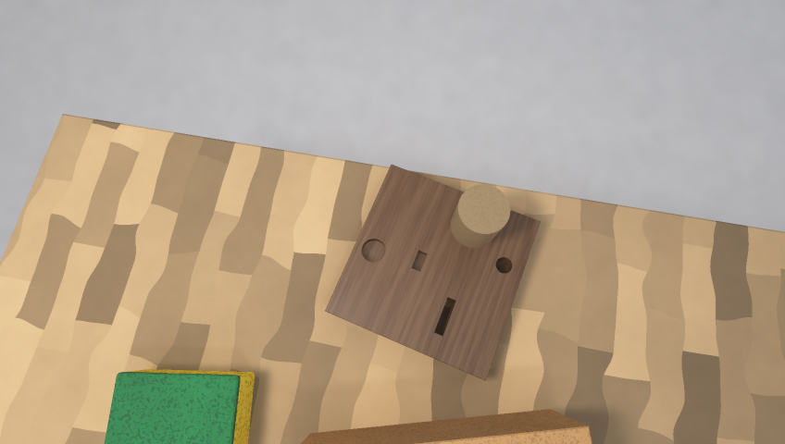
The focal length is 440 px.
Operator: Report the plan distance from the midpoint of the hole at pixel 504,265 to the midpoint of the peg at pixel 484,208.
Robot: About 4 cm.
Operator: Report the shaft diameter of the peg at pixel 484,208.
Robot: About 4 cm.
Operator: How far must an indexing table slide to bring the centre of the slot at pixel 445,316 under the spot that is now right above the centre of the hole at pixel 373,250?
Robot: About 8 cm.
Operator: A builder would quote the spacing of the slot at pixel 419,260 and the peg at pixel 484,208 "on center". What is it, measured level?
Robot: About 5 cm.
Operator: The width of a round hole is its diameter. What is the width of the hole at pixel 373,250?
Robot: About 2 cm.
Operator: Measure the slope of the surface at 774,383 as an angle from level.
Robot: About 0 degrees.
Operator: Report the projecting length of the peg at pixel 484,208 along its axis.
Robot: About 5 cm.
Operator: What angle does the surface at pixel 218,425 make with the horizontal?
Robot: About 0 degrees.
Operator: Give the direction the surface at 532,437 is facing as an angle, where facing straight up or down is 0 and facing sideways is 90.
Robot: About 2 degrees.
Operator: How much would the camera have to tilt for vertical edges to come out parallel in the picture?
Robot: About 75 degrees.
